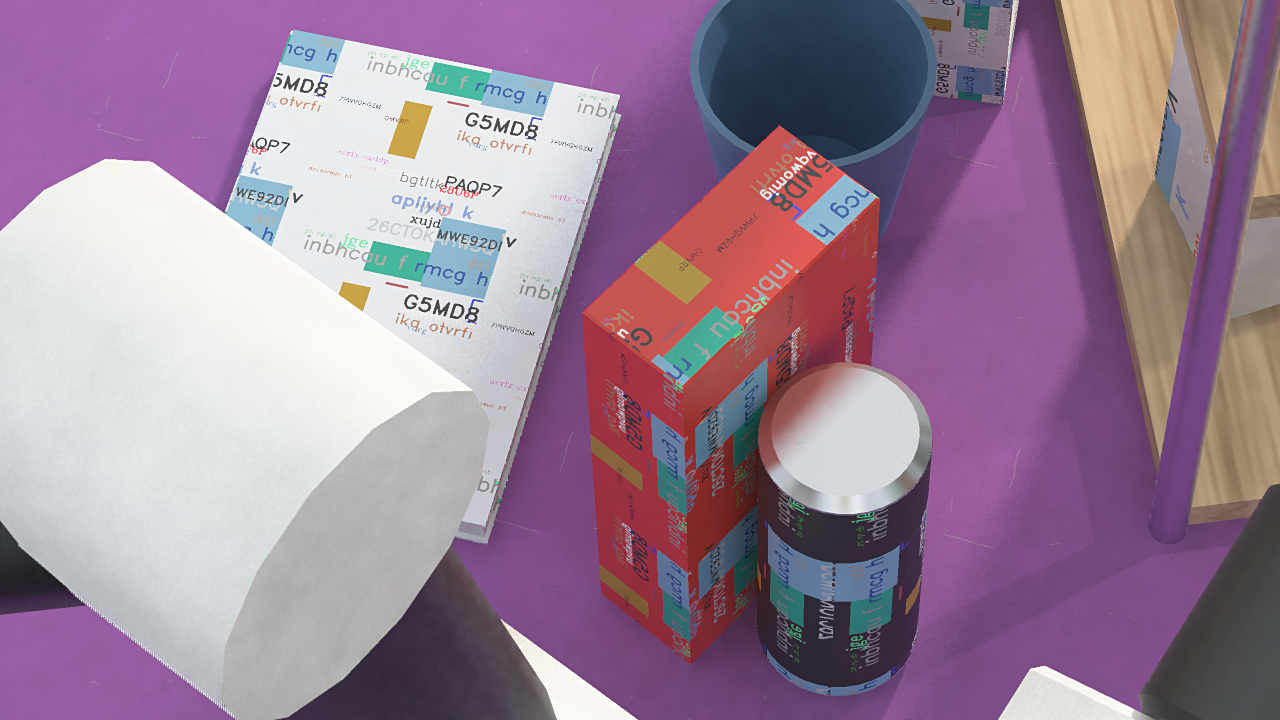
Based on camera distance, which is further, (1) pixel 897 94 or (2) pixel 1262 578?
(1) pixel 897 94

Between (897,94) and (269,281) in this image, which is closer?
(269,281)

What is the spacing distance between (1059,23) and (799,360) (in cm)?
27.3

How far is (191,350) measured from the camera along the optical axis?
2.749 ft

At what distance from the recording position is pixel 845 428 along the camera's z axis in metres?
1.221

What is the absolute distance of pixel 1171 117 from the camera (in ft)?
4.490

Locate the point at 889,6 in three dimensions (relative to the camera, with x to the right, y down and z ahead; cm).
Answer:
(8.5, -12.0, 136.5)

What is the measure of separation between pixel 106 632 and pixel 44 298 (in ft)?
1.674

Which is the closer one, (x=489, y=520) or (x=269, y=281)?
(x=269, y=281)

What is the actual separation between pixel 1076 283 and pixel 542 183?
19.0 cm

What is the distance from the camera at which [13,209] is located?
1.428m

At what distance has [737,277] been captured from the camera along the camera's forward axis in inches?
46.95

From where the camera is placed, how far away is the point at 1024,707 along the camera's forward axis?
88.4 centimetres

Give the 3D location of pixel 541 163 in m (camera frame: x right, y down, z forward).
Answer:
(-0.035, -0.069, 1.417)

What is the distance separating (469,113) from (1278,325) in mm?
294

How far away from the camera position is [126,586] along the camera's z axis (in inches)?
33.15

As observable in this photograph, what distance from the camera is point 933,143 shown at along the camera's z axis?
143.4cm
